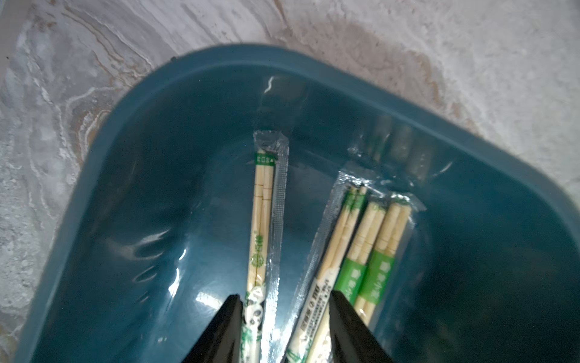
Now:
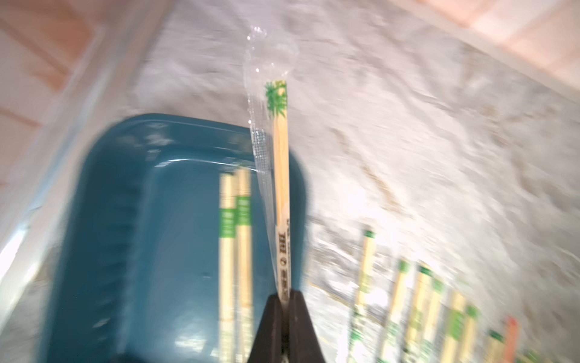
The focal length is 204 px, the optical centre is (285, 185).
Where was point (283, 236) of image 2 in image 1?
moved
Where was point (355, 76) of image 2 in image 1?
out of view
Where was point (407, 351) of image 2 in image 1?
out of view
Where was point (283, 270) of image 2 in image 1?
moved
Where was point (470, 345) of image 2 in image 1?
out of view
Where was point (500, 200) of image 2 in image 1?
out of view
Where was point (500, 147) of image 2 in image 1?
out of view
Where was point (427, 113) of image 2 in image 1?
out of view
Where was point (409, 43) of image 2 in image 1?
out of view
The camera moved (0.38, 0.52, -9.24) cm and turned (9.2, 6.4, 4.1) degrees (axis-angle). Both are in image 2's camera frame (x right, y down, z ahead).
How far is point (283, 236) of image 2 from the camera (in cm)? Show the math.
Same point in image 1: it moved, so can't triangulate
Depth ~ 7.3 cm
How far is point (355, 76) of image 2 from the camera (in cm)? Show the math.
Same point in image 1: out of view, so can't triangulate
Depth ~ 23.7 cm
